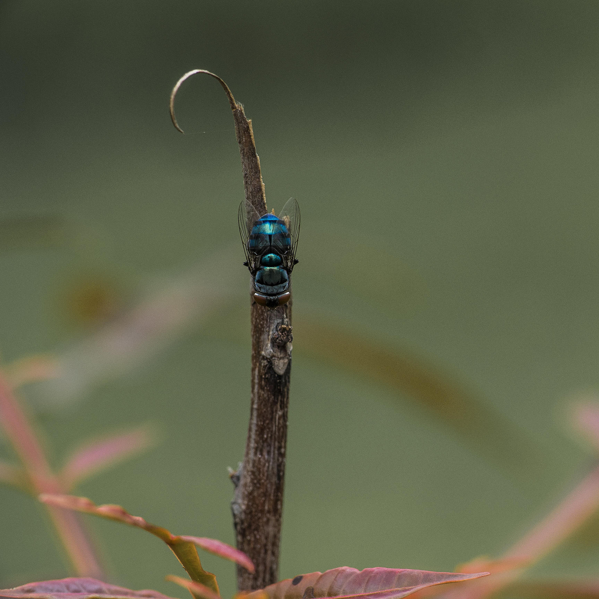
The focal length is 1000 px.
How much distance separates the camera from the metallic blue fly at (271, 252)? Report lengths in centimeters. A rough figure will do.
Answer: 10 cm
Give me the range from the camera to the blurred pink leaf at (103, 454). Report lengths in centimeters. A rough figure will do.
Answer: 13 cm
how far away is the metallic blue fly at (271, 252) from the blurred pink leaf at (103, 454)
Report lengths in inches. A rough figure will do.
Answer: 2 in
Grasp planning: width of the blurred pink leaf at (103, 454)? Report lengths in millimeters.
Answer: 4 mm
